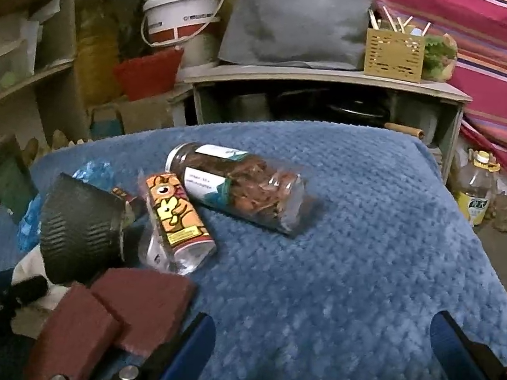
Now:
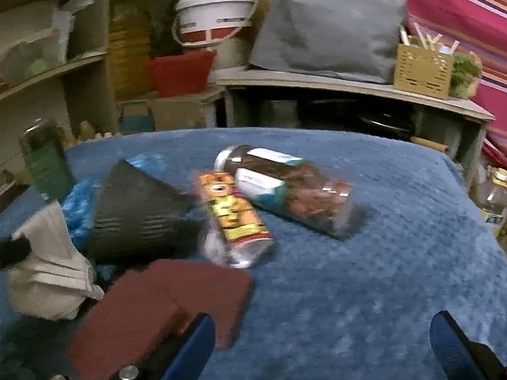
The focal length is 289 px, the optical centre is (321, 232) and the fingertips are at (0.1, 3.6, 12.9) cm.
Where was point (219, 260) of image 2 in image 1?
[162, 267]
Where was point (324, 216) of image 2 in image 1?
[270, 212]
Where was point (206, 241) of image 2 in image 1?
[149, 247]
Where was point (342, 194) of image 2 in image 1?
[288, 186]
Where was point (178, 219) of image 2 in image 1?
[129, 225]
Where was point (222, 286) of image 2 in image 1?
[163, 294]
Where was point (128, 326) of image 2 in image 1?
[73, 340]
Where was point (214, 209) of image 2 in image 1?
[159, 213]
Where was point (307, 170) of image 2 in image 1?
[253, 164]
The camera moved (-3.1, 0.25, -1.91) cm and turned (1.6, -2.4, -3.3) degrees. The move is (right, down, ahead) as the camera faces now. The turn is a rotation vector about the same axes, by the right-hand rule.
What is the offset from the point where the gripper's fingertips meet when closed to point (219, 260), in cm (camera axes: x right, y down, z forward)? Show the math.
In image 1: (162, 267)
Lens distortion: too large to triangulate
Depth: about 20.3 cm
Right of the camera: about -7.5 cm
Down from the camera: about 2.1 cm
From the fingertips = (right, down, depth) - fingertips = (-7.5, 2.1, 20.3) - (0.1, 3.6, 12.9) = (-7.6, -1.5, 7.4) cm
Would closing now pinch that exact spot? no
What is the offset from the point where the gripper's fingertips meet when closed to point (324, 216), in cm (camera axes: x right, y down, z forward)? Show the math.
In image 1: (270, 212)
Lens distortion: small
Without the rotation = (270, 212) rotated by (-1.6, 2.4, 3.3) degrees = (283, 218)
Parallax in x = 283 - 324 = -41 px
Pixels from centre = 283 - 321 = -38 px
Depth = (focal length * move right - pixels from centre * move ahead) / parallax = (289 * (-3.1) - (-38) * (-1.91)) / (-41) = (-895.9 - 72.58) / (-41) = -968.48 / (-41) = 23.6 cm
Right of the camera = (x - centre x) * depth / focal length = (324 - 321) * 23.6 / 289 = 0.2 cm
Down from the camera = (y - centre y) * depth / focal length = (216 - 232) * 23.6 / 289 = -1.3 cm
From the fingertips = (right, down, depth) - fingertips = (0.2, -1.3, 23.6) - (0.1, 3.6, 12.9) = (0.1, -4.9, 10.7) cm
Would closing now pinch that exact spot? no
